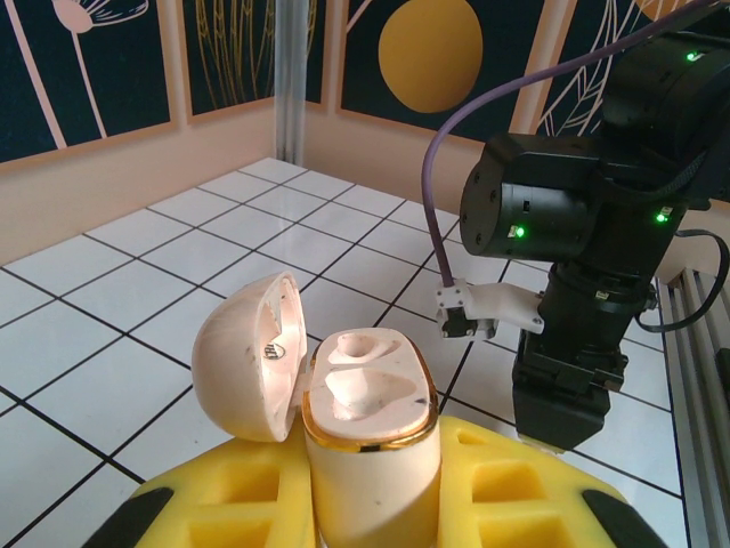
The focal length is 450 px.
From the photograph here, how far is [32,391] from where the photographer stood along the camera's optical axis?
372mm

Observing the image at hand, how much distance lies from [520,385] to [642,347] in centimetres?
29.5

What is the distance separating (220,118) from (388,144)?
0.295 meters

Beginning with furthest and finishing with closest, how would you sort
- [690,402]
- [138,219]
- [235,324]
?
1. [138,219]
2. [690,402]
3. [235,324]

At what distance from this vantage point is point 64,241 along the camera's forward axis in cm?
56.1

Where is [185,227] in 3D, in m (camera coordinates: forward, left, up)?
(0.622, 0.245, 0.067)

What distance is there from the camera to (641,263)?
0.265m

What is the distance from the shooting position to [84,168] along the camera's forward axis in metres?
0.557

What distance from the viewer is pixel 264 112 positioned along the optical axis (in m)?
0.835

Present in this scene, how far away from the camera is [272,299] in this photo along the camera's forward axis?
0.087m

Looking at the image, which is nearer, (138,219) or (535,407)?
(535,407)

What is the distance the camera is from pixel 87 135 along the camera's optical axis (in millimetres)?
545

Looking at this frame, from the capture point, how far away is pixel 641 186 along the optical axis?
239 millimetres

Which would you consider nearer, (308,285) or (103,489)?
(103,489)

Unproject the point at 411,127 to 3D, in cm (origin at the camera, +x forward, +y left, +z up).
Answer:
(79.4, -8.5, 26.3)

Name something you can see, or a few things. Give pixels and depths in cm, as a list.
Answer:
- lid [249, 371]: 7.1 cm
- case [367, 445]: 6.3 cm

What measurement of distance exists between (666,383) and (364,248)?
38.7 centimetres

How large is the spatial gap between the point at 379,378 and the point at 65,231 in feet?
2.019
